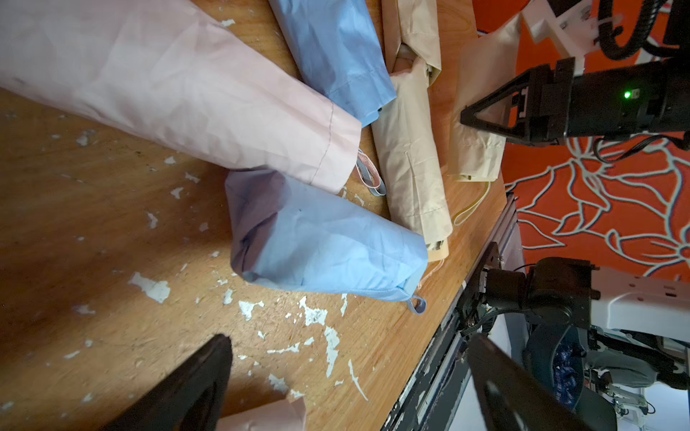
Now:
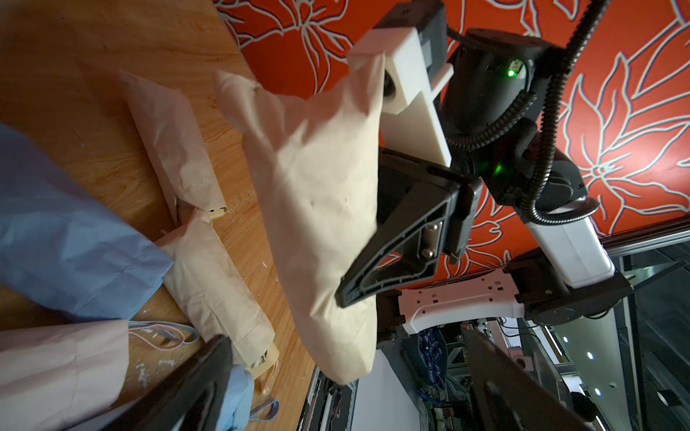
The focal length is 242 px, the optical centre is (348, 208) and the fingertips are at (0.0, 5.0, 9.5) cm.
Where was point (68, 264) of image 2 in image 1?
[340, 35]
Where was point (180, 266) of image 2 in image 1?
[399, 104]
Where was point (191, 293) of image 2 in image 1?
[398, 140]
